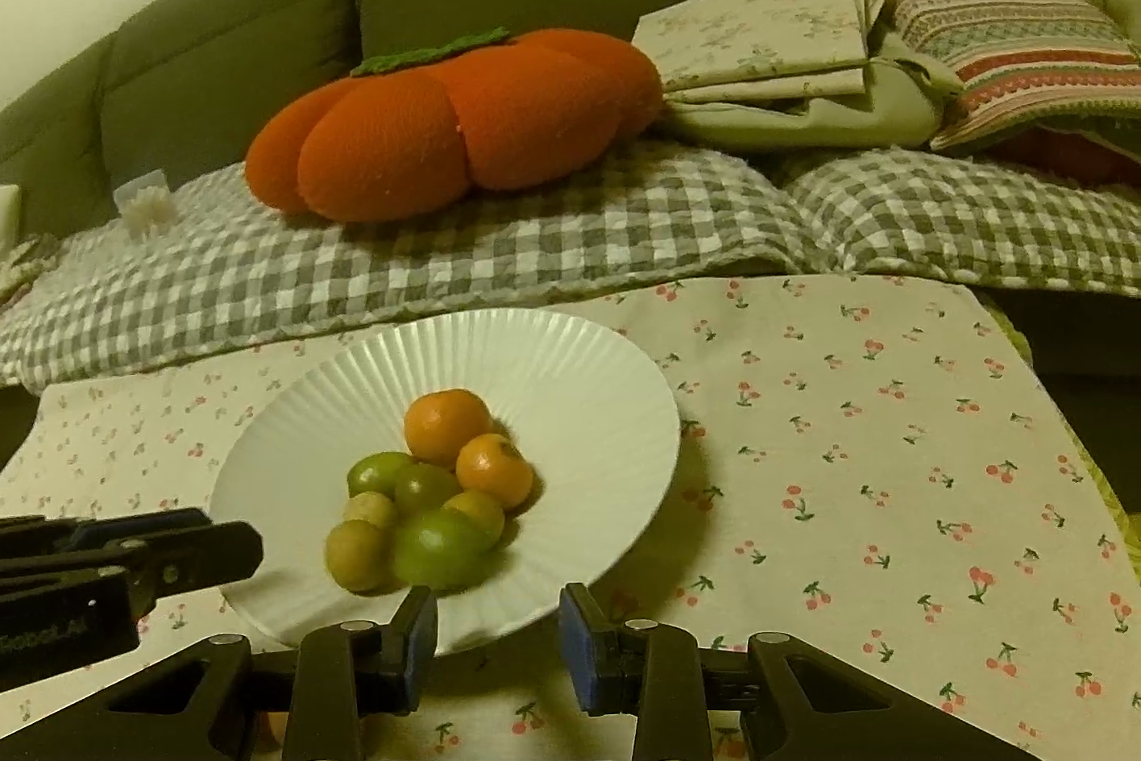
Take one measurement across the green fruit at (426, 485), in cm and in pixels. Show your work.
Physical span ≈ 2.7 cm
Edge pixels: (394, 496), (453, 476)
Span in pixels = sqrt((453 - 394)^2 + (496 - 476)^2) = 62 px
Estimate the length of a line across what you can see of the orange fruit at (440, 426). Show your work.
Physical span ≈ 4.0 cm
Edge pixels: (412, 455), (474, 393)
Span in pixels = sqrt((474 - 412)^2 + (455 - 393)^2) = 88 px
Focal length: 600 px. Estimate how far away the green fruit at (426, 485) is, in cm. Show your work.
Depth = focal length * physical span / span in pixels = 600 * 2.7 / 62 = 26.1 cm
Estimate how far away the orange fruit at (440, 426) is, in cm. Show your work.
Depth = focal length * physical span / span in pixels = 600 * 4.0 / 88 = 27.3 cm
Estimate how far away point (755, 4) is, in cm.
45.3
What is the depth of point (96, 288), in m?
0.498
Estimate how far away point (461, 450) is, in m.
0.258
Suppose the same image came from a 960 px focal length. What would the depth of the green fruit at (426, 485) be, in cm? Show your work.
Depth = focal length * physical span / span in pixels = 960 * 2.7 / 62 = 41.8 cm
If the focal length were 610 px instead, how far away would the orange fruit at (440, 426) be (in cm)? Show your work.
Depth = focal length * physical span / span in pixels = 610 * 4.0 / 88 = 27.7 cm
